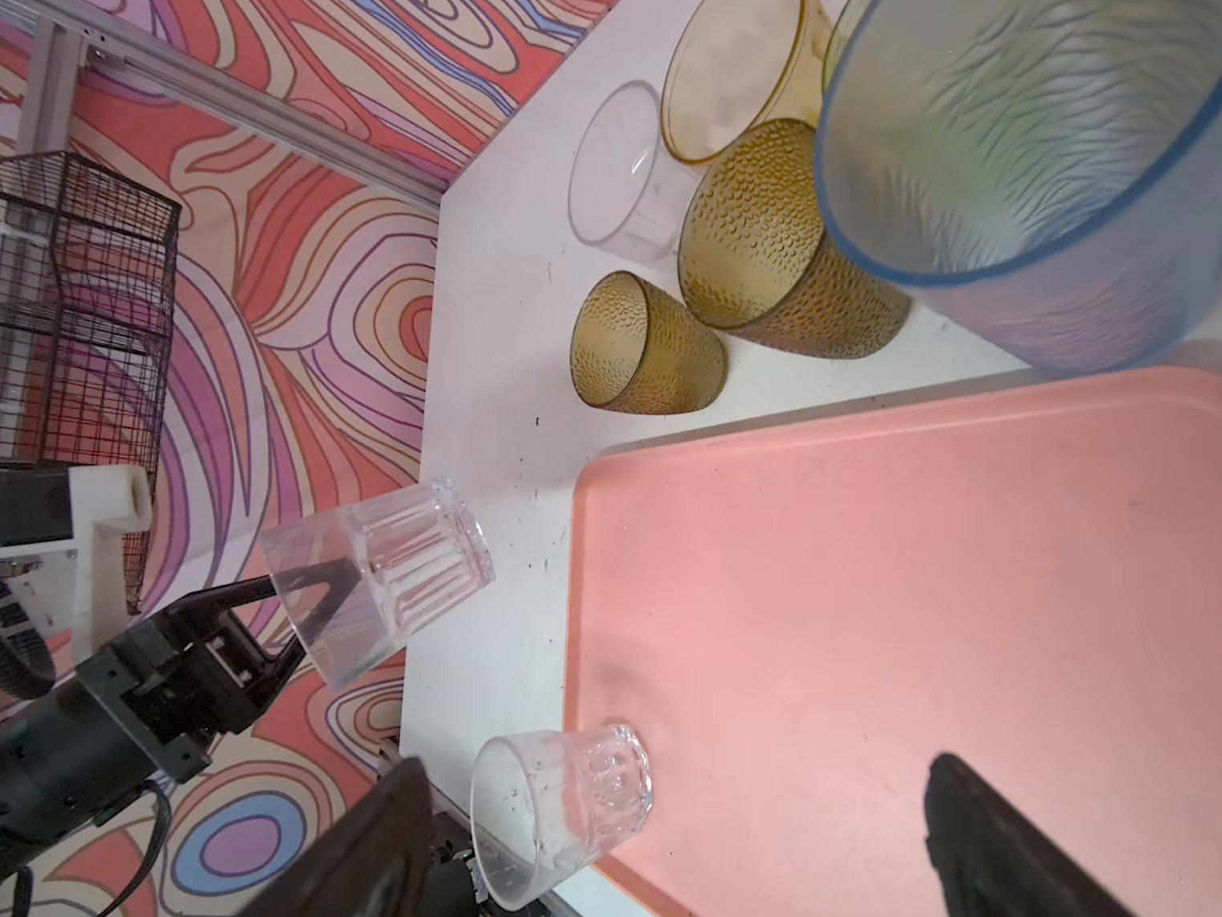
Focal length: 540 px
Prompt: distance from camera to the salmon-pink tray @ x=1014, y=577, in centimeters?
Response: I'd say 22.2 centimeters.

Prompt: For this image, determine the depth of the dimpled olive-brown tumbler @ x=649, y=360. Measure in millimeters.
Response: Close to 287 millimeters.

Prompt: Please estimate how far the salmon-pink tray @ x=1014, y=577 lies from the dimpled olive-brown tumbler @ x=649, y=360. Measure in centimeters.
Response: roughly 19.2 centimeters

